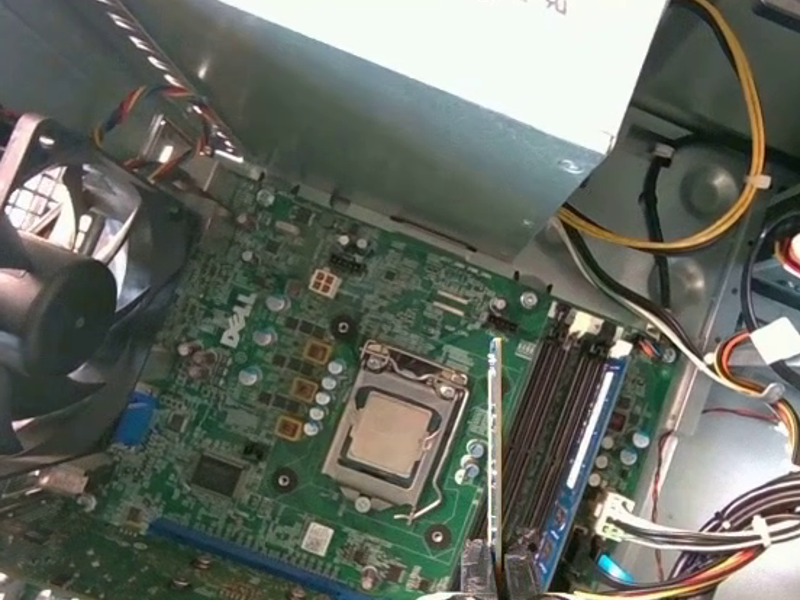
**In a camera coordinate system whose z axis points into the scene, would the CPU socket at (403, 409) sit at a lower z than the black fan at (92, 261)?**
no

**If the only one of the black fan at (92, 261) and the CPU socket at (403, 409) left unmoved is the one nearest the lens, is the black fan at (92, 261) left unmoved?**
yes

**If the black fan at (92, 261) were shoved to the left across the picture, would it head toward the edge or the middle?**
the edge

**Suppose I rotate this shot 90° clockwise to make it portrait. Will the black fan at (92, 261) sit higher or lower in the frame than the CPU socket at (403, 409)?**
higher

